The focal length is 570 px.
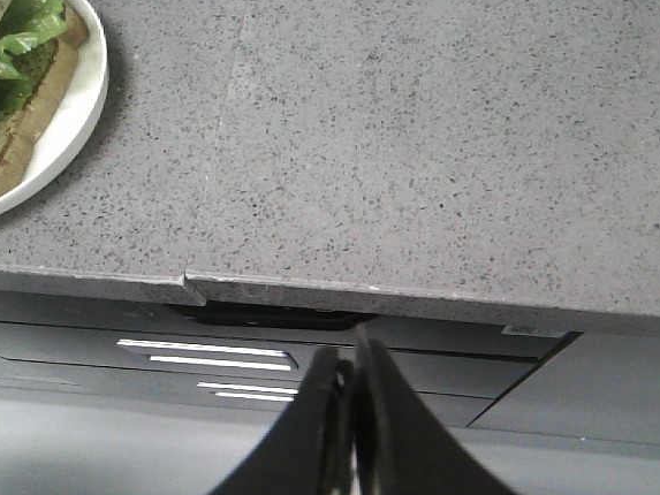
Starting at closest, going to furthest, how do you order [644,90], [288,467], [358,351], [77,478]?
[288,467] < [358,351] < [644,90] < [77,478]

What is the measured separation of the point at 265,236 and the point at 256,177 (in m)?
0.036

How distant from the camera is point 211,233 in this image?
0.297m

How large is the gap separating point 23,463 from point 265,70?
1007mm

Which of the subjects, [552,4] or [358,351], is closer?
[358,351]

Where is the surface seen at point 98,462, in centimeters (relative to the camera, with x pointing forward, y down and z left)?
(103.7, 38.2, 41.2)

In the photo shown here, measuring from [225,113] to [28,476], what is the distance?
38.80 inches

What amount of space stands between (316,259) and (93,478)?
0.938 metres

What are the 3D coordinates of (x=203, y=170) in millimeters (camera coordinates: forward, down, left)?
(312, -42, 70)

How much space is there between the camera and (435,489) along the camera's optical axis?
0.066 meters

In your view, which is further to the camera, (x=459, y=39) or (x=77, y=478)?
(x=77, y=478)

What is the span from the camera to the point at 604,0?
332 millimetres

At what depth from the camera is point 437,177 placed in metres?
0.296

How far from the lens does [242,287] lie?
29.3cm

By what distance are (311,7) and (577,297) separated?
0.231 m

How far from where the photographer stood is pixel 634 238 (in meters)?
0.273

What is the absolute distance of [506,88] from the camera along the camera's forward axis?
314mm

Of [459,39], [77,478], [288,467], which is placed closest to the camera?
[288,467]

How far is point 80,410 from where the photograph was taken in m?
1.074

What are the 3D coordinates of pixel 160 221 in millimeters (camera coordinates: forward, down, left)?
(302, -14, 90)

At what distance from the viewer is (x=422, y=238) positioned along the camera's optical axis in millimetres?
284

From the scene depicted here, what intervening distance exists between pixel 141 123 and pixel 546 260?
0.234 metres

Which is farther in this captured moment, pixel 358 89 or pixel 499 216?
pixel 358 89
